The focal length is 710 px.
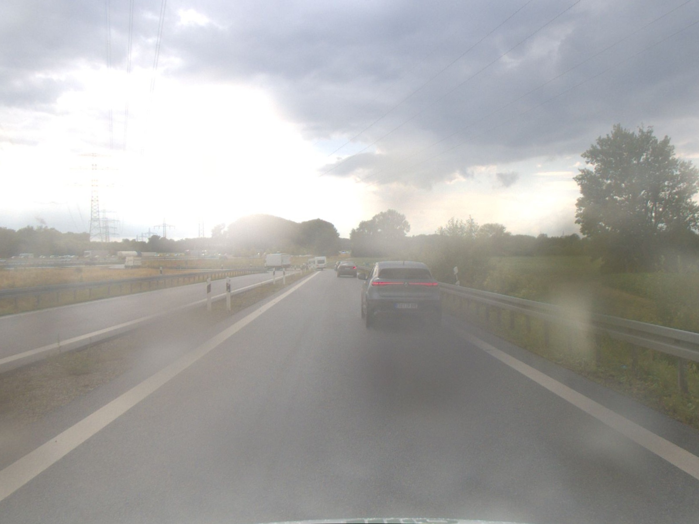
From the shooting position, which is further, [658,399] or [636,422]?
[658,399]

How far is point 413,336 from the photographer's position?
1508cm

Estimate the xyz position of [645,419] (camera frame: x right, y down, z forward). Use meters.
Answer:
(2.92, 1.49, 6.91)

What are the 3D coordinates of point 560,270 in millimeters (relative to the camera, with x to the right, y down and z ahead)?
(7515, 304, 24906)

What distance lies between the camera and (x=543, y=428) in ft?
21.5

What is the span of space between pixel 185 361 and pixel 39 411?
3.24 metres

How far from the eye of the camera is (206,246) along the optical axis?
22826 mm

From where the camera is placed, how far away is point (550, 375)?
9515 millimetres

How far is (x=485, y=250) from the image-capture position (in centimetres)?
3908

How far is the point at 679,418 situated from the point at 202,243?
1766 cm

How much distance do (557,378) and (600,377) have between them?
776 millimetres

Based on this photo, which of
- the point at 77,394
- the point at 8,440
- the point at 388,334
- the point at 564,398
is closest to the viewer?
the point at 8,440

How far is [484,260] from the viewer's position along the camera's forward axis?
38.8 m

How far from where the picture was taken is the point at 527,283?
2861cm

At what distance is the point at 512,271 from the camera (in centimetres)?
3203

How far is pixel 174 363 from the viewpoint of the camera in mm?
10286

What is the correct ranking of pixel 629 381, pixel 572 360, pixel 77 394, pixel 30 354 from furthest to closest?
pixel 30 354, pixel 572 360, pixel 629 381, pixel 77 394

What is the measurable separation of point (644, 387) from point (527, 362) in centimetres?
221

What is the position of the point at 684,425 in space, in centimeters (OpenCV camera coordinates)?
(319, 148, 666)

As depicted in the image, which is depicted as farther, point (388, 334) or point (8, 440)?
point (388, 334)

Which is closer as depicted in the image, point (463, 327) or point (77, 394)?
point (77, 394)

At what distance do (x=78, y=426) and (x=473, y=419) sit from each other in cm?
371

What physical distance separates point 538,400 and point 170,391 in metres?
4.20
